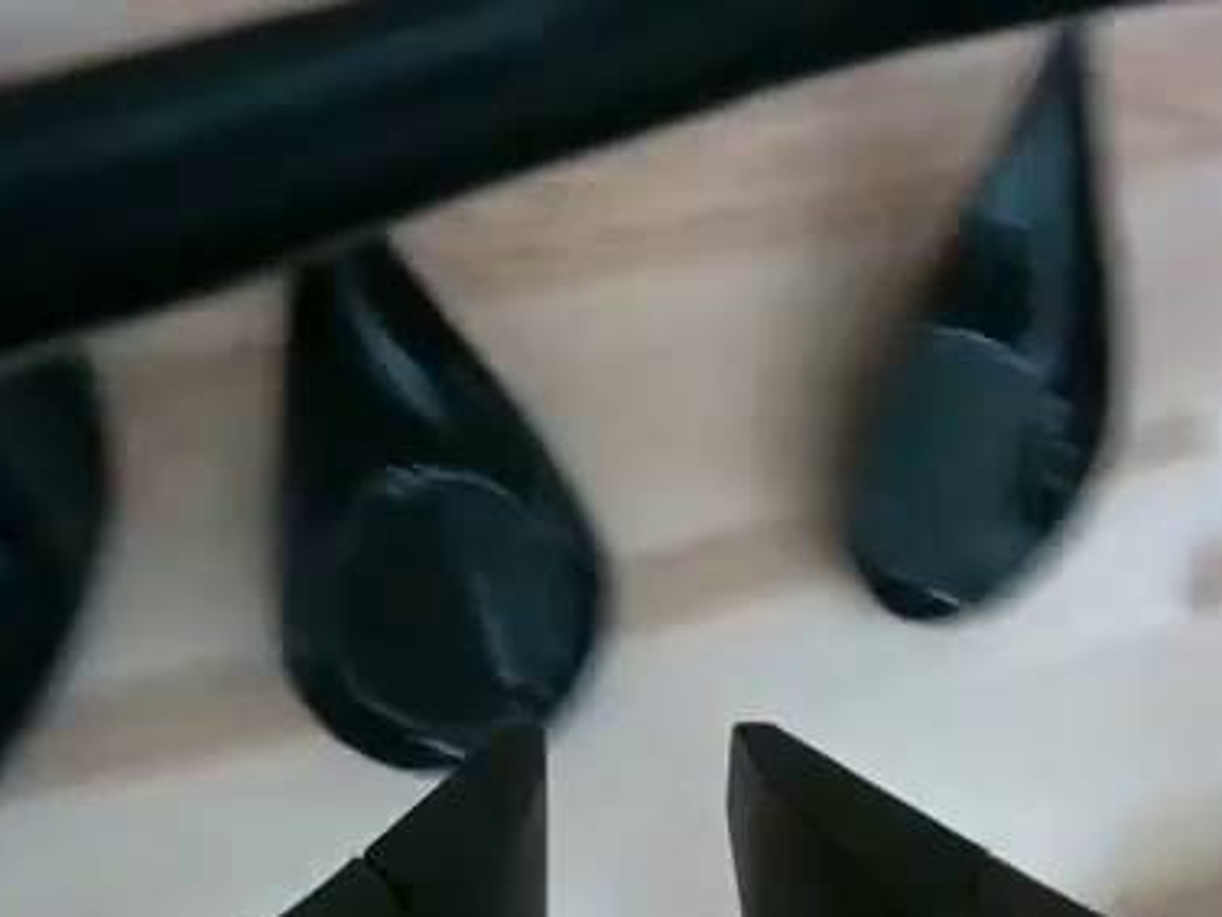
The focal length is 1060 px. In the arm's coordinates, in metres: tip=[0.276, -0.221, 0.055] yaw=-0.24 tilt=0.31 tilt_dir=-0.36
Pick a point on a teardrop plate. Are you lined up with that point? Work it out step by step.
Teardrop plate: pixel (430, 586)
Where the gripper would land: (498, 581)
Gap right in the image ≈ -0.011 m
Gap up in the image ≈ 0.000 m
Image right, in the arm's axes = (cos(yaw), sin(yaw)) = (cos(-0.24), sin(-0.24)) = (0.971, -0.238)
Image up, in the arm's axes = (-sin(yaw), cos(yaw)) = (0.238, 0.971)
Move = gap right · image right + gap up · image up = -0.011 · (0.971, -0.238) + 0.000 · (0.238, 0.971) = (-0.011, 0.003) m
Goal = tip + move = (0.276, -0.221) + (-0.011, 0.003) = (0.265, -0.218) m
Length of the move = √((-0.011)² + 0.003²) = 0.011 m
Lined up (within 0.02 m)? 0.011 < 0.02, so yes
